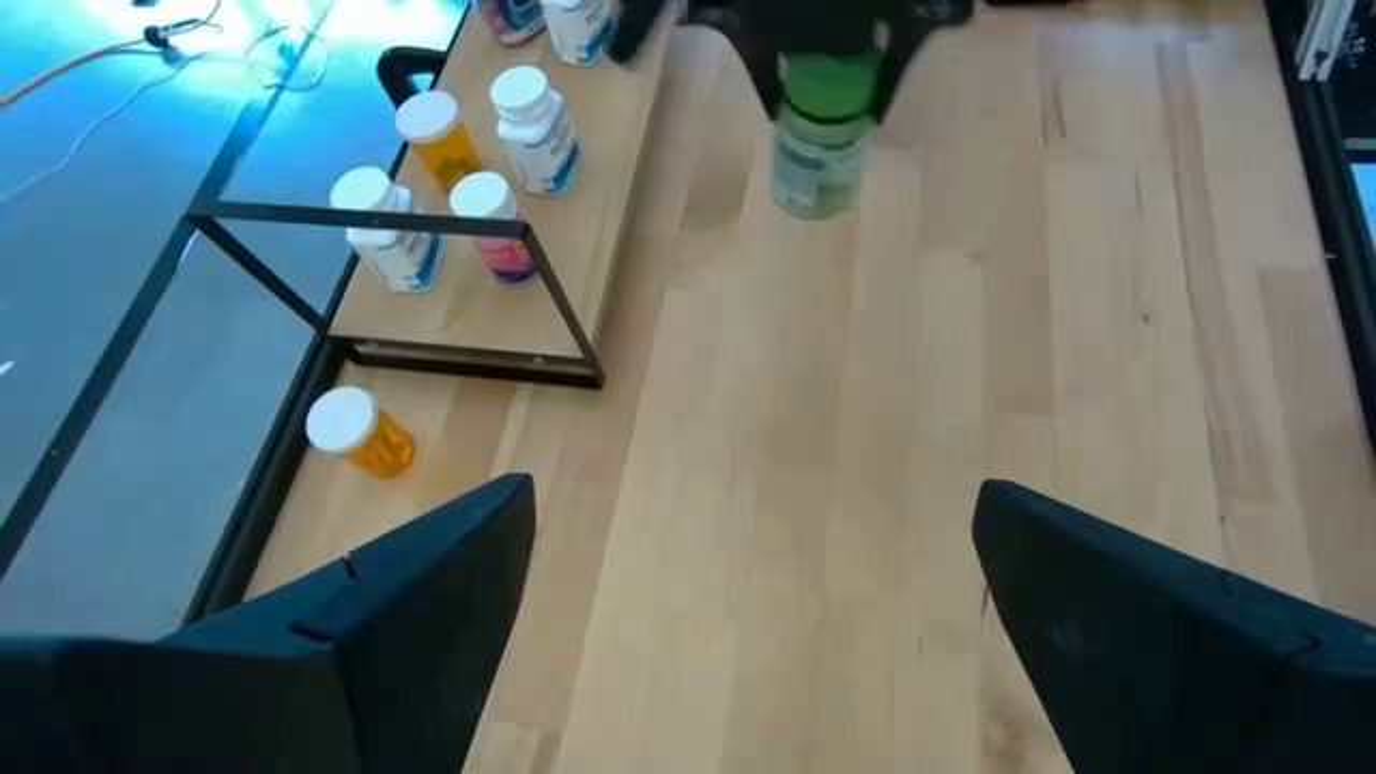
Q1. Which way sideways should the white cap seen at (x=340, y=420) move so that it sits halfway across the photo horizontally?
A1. Right.

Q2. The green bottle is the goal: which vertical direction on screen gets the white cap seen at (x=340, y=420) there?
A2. Up.

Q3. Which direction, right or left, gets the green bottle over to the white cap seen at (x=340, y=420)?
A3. Left.

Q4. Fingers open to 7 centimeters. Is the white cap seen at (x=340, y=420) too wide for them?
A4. No.

